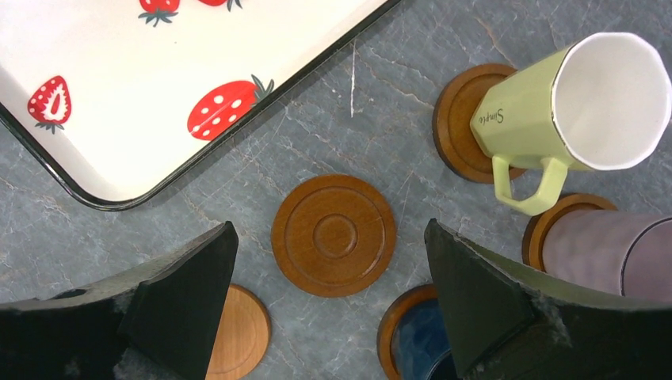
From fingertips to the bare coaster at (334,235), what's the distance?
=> 6.1 inches
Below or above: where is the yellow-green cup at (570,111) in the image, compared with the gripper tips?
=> Above
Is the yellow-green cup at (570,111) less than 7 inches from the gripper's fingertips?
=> No
